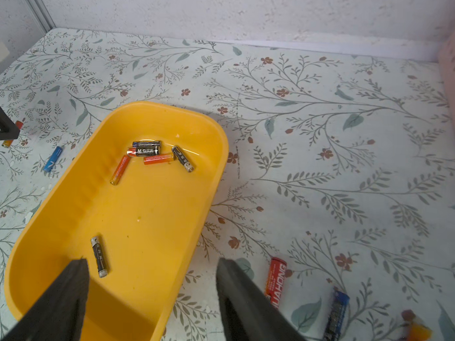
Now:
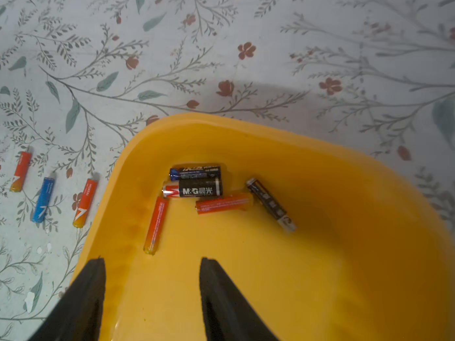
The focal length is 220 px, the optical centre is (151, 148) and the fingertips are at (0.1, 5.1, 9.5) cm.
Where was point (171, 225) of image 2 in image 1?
[128, 171]
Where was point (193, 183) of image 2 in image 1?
[143, 147]
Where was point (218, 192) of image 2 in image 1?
[156, 152]
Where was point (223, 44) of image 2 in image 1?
[174, 88]
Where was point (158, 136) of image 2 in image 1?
[124, 112]
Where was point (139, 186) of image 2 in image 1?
[113, 144]
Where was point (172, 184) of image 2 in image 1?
[132, 147]
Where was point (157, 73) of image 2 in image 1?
[137, 99]
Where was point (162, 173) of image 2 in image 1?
[128, 142]
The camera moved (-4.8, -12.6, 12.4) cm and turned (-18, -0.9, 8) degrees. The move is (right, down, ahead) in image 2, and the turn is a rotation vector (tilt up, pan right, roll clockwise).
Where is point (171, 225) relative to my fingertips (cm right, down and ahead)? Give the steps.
Same point in image 1: (128, 171)
Lens distortion: small
Without the rotation = (128, 171) rotated by (18, 0.9, -8) degrees = (130, 104)
Shift in y = 104 − 225 = -121 px
Pixels from centre = 104 − 148 = -44 px
Depth = (focal length × move down − pixels from centre × move ahead) / shift = (220 × (-12.6) − (-44) × 12.4) / (-121) = (-2772 − (-545.6)) / (-121) = -2226.4 / (-121) = 18.4 cm
Right of the camera ≈ 1.7 cm
Down from the camera ≈ 6.0 cm
From the fingertips = (right, down, depth) − fingertips = (1.7, 6.0, 18.4) − (0.1, 5.1, 9.5) = (1.6, 0.9, 8.9) cm
Between the fingers? no
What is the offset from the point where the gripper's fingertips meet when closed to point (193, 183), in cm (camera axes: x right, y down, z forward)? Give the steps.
Same point in image 1: (143, 147)
Lens distortion: small
Without the rotation = (143, 147) rotated by (18, 0.9, -8) degrees = (141, 77)
Shift in y = 77 − 183 = -106 px
Pixels from centre = 77 − 148 = -71 px
Depth = (focal length × move down − pixels from centre × move ahead) / shift = (220 × (-12.6) − (-71) × 12.4) / (-106) = (-2772 − (-880.4)) / (-106) = -1891.6 / (-106) = 17.8 cm
Right of the camera = (x − centre x) × depth / focal length = (193 − 151) × 17.8 / 220 = 3.4 cm
Down from the camera = (y − centre y) × depth / focal length = (183 − 148) × 17.8 / 220 = 2.8 cm
From the fingertips = (right, down, depth) − fingertips = (3.4, 2.8, 17.8) − (0.1, 5.1, 9.5) = (3.3, -2.3, 8.3) cm
Between the fingers? no
